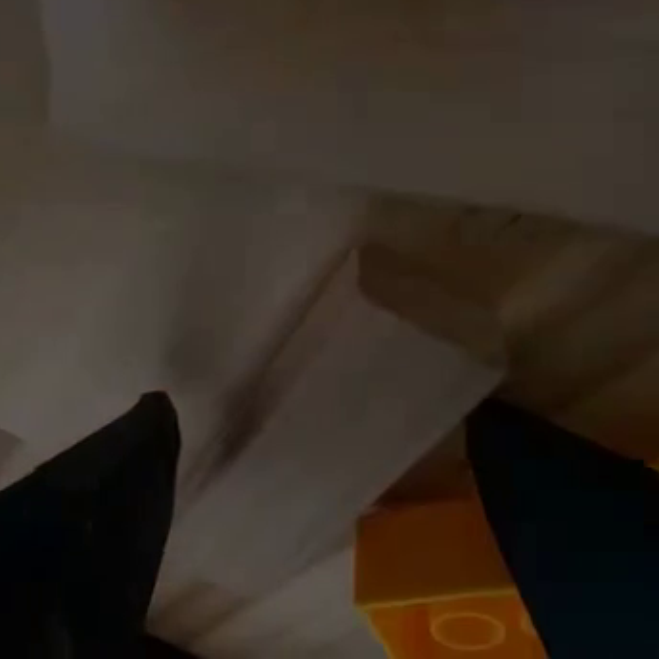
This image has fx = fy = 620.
1. Which arrow key, left or right, moves a cursor on this image from the plain tan wooden block at (322, 430) toward the orange studded brick at (449, 583)?
Right.
2. To avoid crossing, the arm entering from the image's left edge should take which object, the orange studded brick at (449, 583) or the plain tan wooden block at (322, 430)?
The plain tan wooden block.
